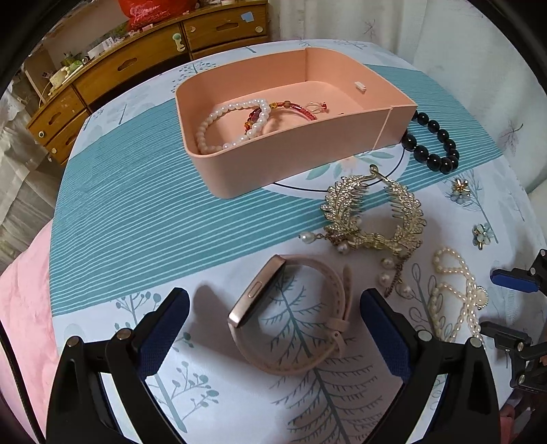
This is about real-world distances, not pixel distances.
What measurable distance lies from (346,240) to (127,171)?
0.675 feet

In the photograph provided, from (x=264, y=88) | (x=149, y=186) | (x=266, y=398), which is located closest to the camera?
(x=266, y=398)

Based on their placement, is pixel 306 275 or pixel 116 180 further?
pixel 116 180

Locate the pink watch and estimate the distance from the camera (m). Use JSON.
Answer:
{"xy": [291, 321], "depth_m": 0.114}

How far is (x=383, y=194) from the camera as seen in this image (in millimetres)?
142

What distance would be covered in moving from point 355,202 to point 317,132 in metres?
0.053

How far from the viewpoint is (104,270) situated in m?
0.129

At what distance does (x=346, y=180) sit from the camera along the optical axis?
0.144 m

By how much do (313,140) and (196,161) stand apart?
0.240 ft

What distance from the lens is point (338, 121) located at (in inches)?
4.51

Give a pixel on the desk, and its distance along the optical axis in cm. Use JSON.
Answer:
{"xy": [102, 212], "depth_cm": 15.1}

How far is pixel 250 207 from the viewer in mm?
142

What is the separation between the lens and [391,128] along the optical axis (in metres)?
0.138

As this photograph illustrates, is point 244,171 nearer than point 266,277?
No

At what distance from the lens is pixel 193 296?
0.397 ft

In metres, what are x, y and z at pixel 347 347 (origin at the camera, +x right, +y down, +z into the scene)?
(0.044, 0.068, 0.105)

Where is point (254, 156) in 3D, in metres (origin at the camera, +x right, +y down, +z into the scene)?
(-0.010, -0.044, 0.117)

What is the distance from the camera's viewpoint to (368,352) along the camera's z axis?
4.04 inches

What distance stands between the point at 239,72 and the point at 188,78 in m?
0.052
